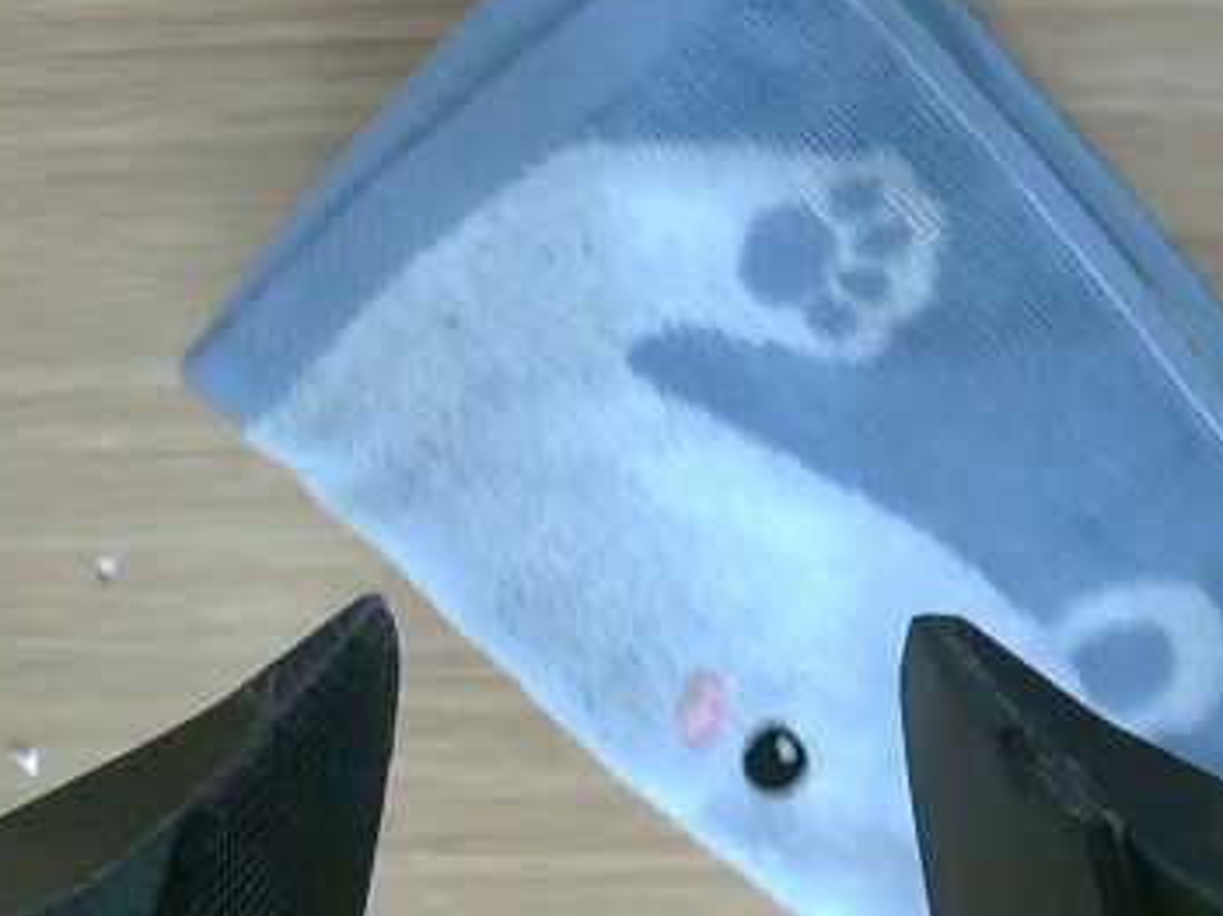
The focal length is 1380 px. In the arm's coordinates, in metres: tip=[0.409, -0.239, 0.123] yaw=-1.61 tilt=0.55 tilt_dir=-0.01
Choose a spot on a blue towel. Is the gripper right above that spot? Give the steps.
Blue towel: at (714, 330)
Where the gripper would land: (677, 399)
Error right in the image ≈ 0.007 m
Error up in the image ≈ 0.012 m
Image right, in the arm's axes = (cos(yaw), sin(yaw)) = (cos(-1.61), sin(-1.61)) = (-0.039, -0.999)
Image up, in the arm's axes = (-sin(yaw), cos(yaw)) = (0.999, -0.039)
Move = error right × image right + error up × image up = 0.007 × (-0.039, -0.999) + 0.012 × (0.999, -0.039) = (0.012, -0.007) m
Goal = tip + move = (0.409, -0.239) + (0.012, -0.007) = (0.421, -0.246) m
Distance to move = √(0.012² + (-0.007)²) = 0.014 m
Lined up (within 0.02 m)? 0.014 < 0.02, so yes
